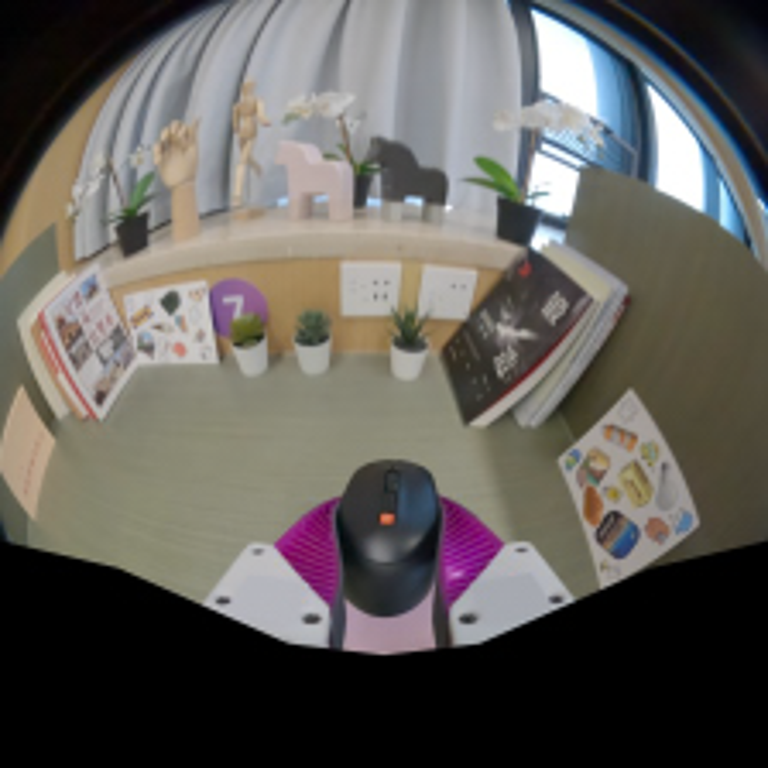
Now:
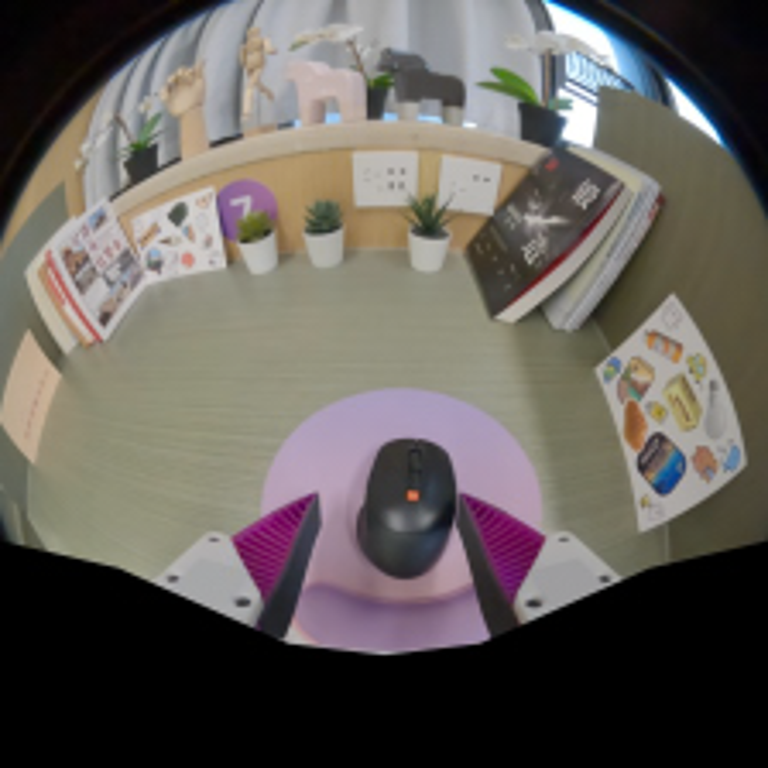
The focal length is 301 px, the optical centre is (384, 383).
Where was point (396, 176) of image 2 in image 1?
[380, 287]
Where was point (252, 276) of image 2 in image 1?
[244, 377]
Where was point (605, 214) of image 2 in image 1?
[571, 330]
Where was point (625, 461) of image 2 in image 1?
[585, 534]
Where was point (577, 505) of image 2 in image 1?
hidden
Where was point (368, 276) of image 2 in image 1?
[354, 384]
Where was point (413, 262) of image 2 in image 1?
[393, 369]
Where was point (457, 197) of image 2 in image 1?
[436, 306]
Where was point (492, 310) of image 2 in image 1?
[465, 416]
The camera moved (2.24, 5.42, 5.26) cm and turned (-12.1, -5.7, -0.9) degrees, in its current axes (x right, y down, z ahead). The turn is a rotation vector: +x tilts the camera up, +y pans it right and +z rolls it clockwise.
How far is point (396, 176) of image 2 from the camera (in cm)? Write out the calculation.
Match in image 1: (380, 287)
Lens distortion: too large to triangulate
Depth by eye ~ 34.5 cm
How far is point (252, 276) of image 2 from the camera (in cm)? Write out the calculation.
Match in image 1: (244, 377)
Lens distortion: too large to triangulate
Depth by eye ~ 41.4 cm
